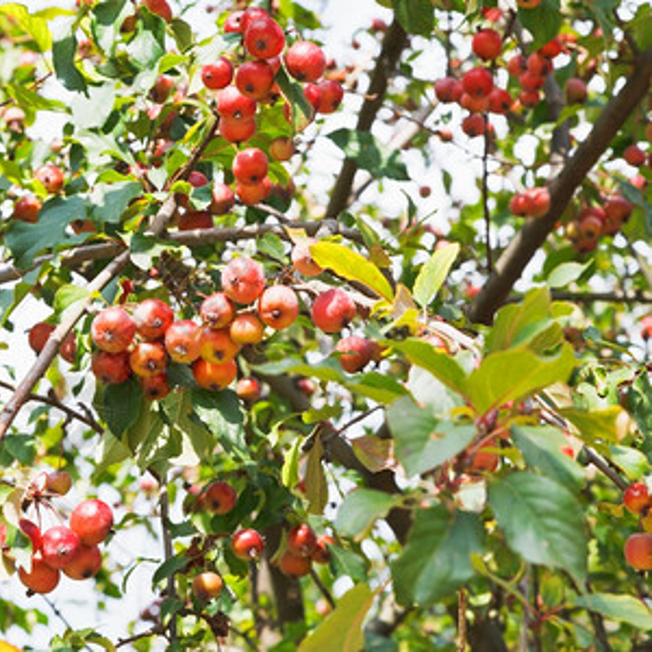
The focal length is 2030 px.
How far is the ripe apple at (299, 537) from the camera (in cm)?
151.1
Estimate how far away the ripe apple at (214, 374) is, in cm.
122.7
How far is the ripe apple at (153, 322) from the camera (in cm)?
121.1
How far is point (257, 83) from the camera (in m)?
1.24
